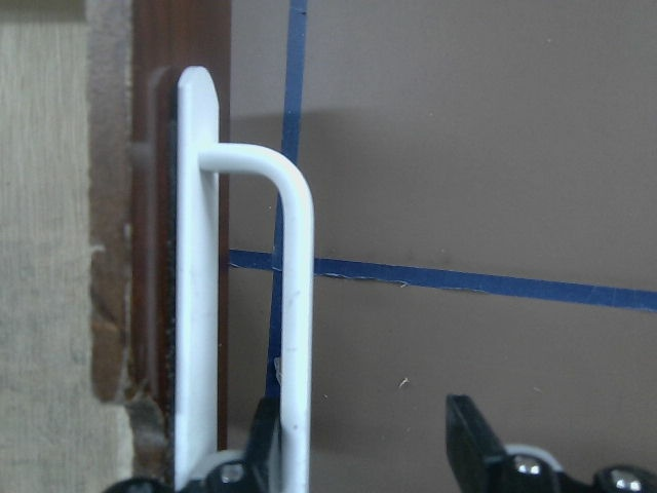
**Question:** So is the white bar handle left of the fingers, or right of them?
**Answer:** left

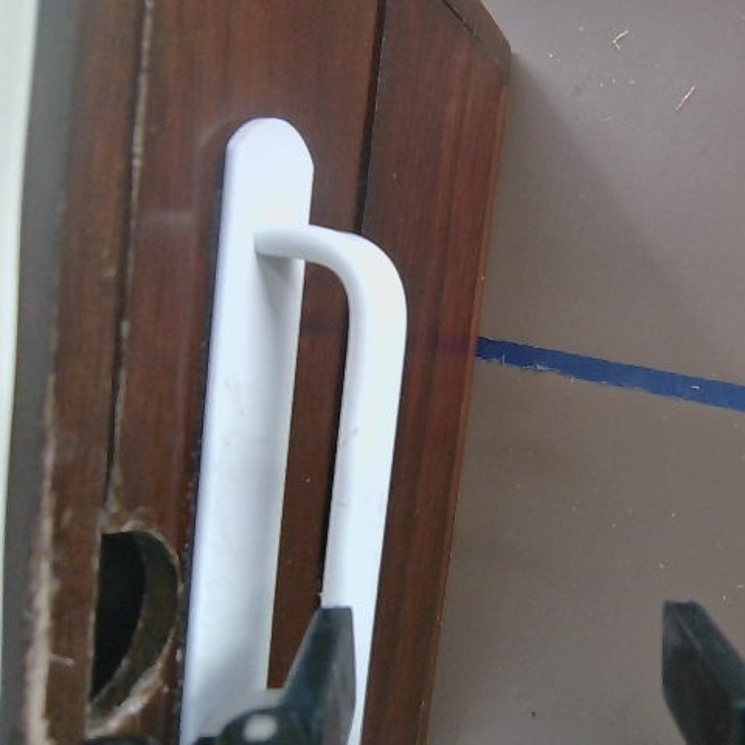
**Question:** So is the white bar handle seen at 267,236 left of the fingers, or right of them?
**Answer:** left

